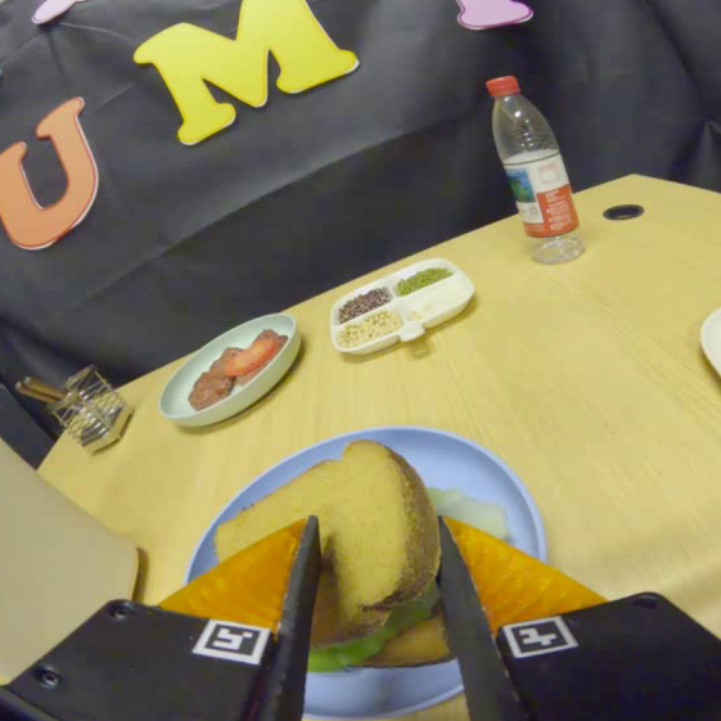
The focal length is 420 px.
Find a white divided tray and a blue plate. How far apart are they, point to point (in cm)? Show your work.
White divided tray: at (433, 303), depth ≈ 42.9 cm
Blue plate: at (468, 477), depth ≈ 20.2 cm
Offset across the image ≈ 12.5 cm
Depth offset = 42.9 - 20.2 = 22.7 cm
Total distance = √(offset across the image² + depth offset²) = √(12.5² + 22.7²) = 25.9 cm
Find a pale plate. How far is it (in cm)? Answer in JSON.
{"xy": [188, 417], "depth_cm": 38.6}
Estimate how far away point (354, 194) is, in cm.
69.5
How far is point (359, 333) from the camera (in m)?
0.43
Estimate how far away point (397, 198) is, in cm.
71.1
